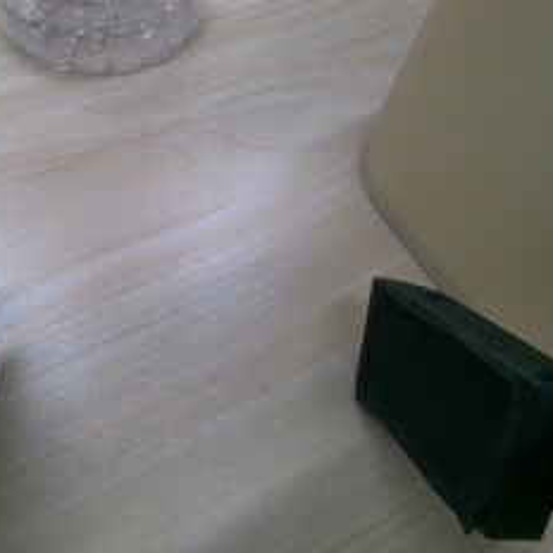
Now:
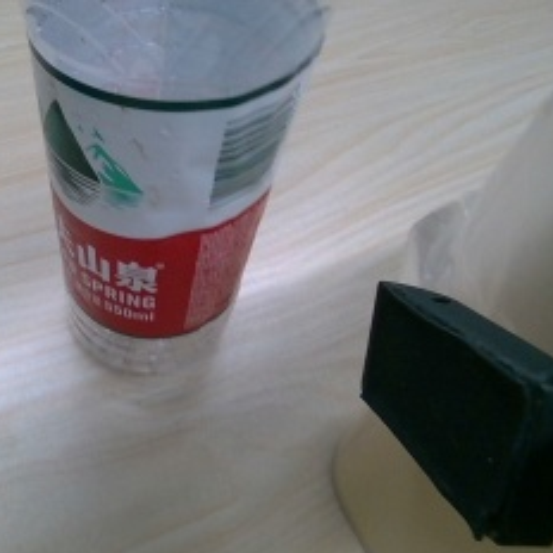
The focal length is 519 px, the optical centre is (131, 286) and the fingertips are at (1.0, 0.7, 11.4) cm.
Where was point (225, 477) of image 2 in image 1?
[214, 181]
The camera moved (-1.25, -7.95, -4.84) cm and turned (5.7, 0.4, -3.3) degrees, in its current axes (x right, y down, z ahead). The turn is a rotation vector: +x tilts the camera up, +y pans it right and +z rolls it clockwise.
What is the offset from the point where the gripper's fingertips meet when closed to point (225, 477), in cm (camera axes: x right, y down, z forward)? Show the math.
Match in image 1: (214, 181)
Lens distortion: small
Corrected for the turn = (214, 181) rotated by (-5.7, -0.4, 3.3) degrees = (213, 239)
Parallax in y = 239 - 477 = -238 px
Pixels from centre = 239 - 286 = -47 px
Depth = (focal length * move down - pixels from centre * move ahead) / parallax = (519 * (-7.95) - (-47) * (-4.84)) / (-238) = (-4126.05 - 227.48) / (-238) = -4353.53 / (-238) = 18.3 cm
Right of the camera = (x - centre x) * depth / focal length = (225 - 131) * 18.3 / 519 = 3.3 cm
Down from the camera = (y - centre y) * depth / focal length = (477 - 286) * 18.3 / 519 = 6.7 cm
From the fingertips = (right, down, depth) - fingertips = (3.3, 6.7, 18.3) - (1.0, 0.7, 11.4) = (2.3, 6.0, 6.9) cm
Between the fingers? no
